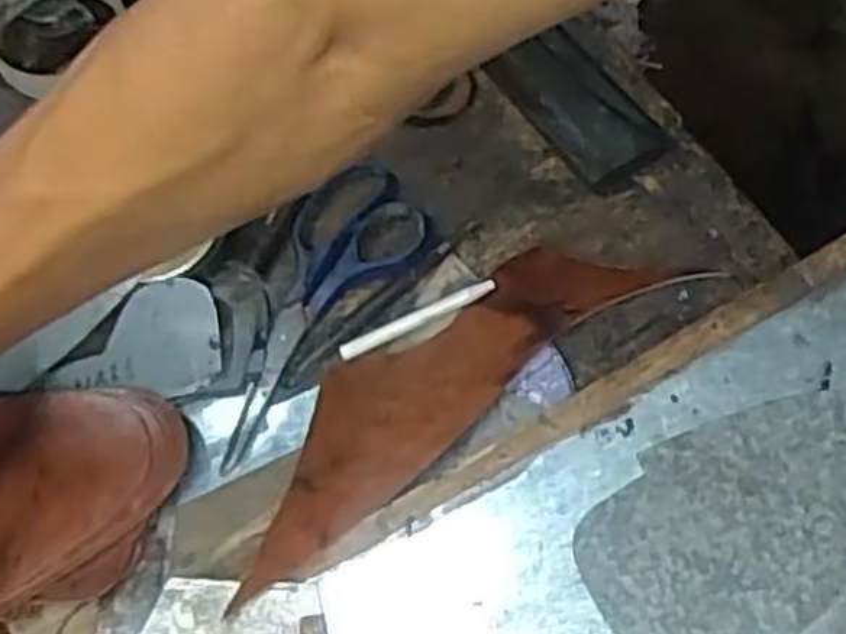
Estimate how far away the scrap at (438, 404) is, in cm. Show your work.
Opposite edges: (231, 614), (703, 273)
Physical span ≈ 29.4 cm
Span in the image = √((703 - 231)² + (614 - 273)²) = 582 px
Focal length ≈ 990 px
Depth = focal length × physical span / span in the image = 990 × 29.4 / 582 = 50.0 cm
